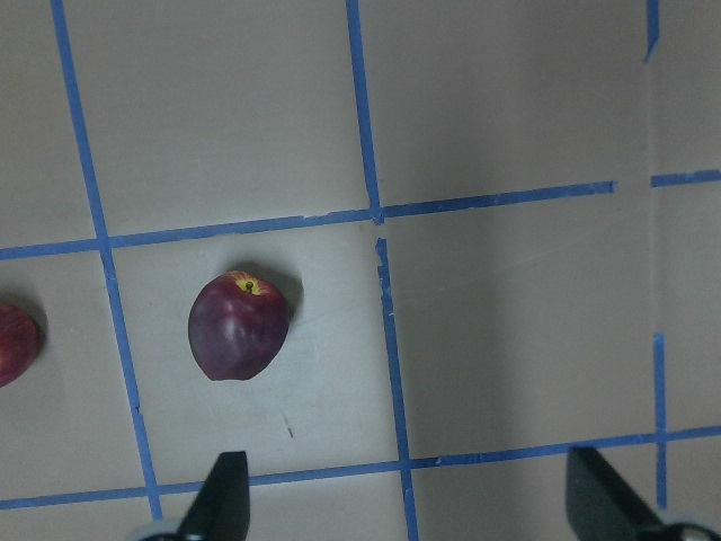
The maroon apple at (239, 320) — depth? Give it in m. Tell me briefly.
The maroon apple at (239, 320) sits about 0.40 meters away.
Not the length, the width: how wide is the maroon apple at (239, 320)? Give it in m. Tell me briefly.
The maroon apple at (239, 320): about 0.08 meters.
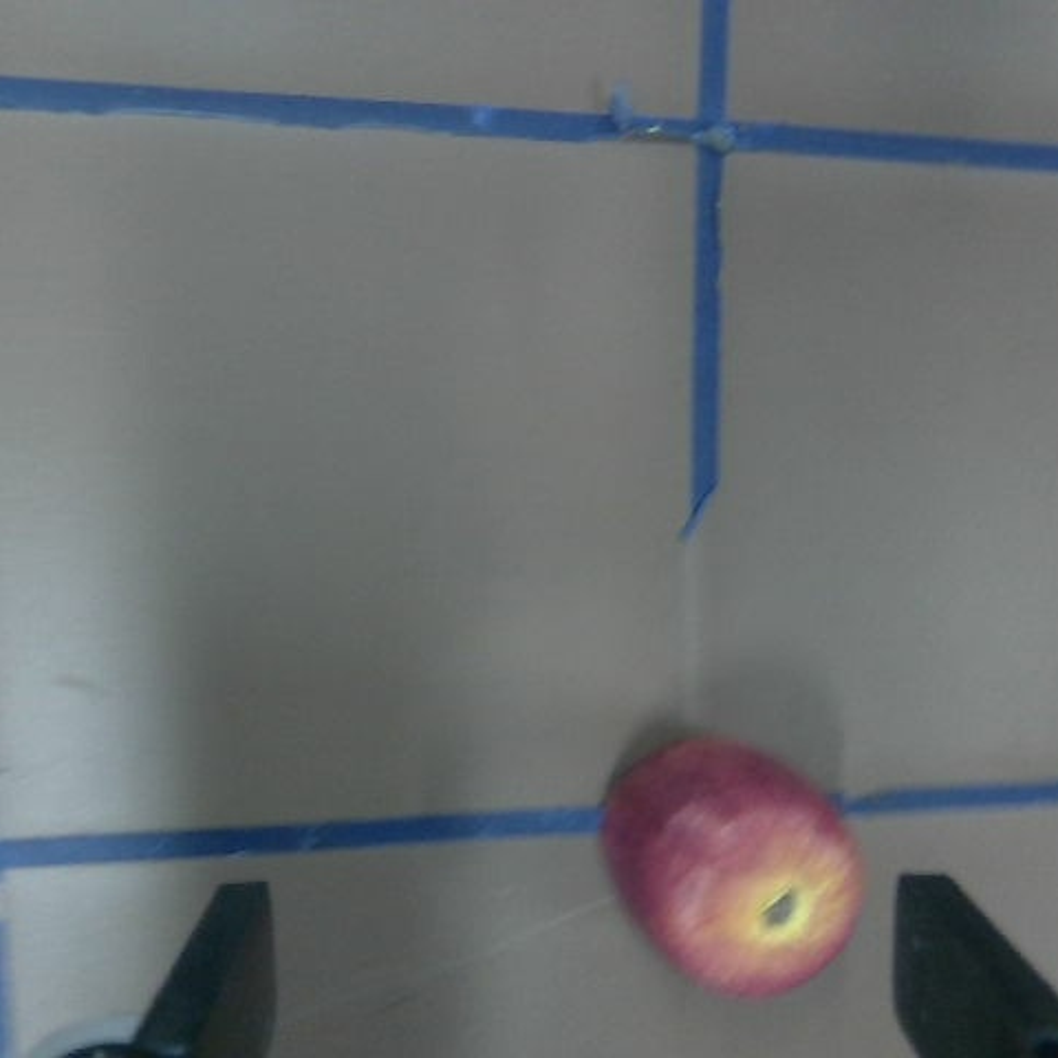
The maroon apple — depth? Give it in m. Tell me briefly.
The maroon apple sits about 0.30 meters away.
